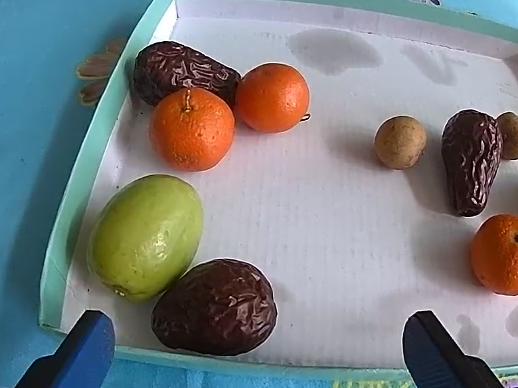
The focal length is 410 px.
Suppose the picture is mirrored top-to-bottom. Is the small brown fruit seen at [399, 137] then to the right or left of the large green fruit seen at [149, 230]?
right
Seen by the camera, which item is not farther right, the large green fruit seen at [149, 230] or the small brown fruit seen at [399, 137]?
the large green fruit
